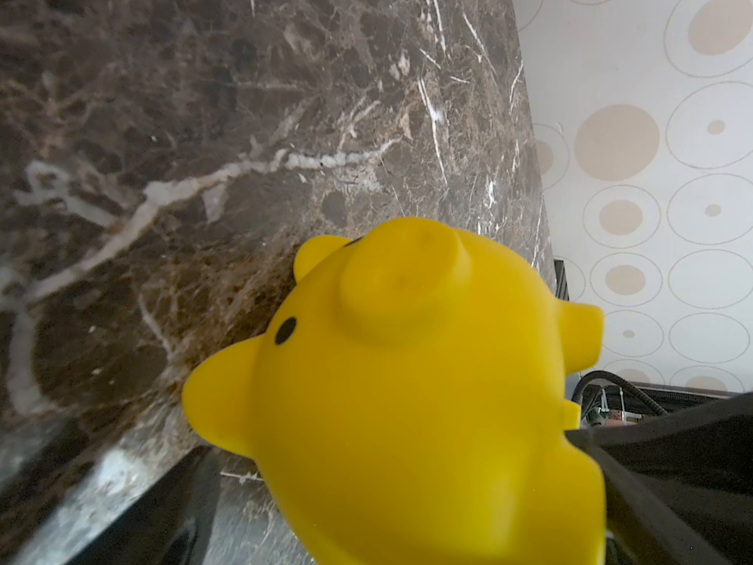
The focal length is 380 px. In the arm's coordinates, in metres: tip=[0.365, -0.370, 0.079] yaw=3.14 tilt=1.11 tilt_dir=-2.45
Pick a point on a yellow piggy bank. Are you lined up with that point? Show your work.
Yellow piggy bank: at (394, 407)
Where the gripper would land if lowered straight down: (395, 466)
Error right in the picture ≈ -0.016 m
Error up in the picture ≈ 0.018 m
Picture right, in the arm's axes = (cos(yaw), sin(yaw)) = (cos(3.14), sin(3.14)) = (-1.000, 0.002)
Picture up, in the arm's axes = (-sin(yaw), cos(yaw)) = (-0.002, -1.000)
Move = error right × picture right + error up × picture up = -0.016 × (-1.000, 0.002) + 0.018 × (-0.002, -1.000) = (0.016, -0.018) m
New position = tip + move = (0.365, -0.370) + (0.016, -0.018) = (0.381, -0.388) m
Distance to move = √(0.016² + (-0.018)²) = 0.024 m
Lined up (within 0.02 m)? 0.024 ≥ 0.02, so no
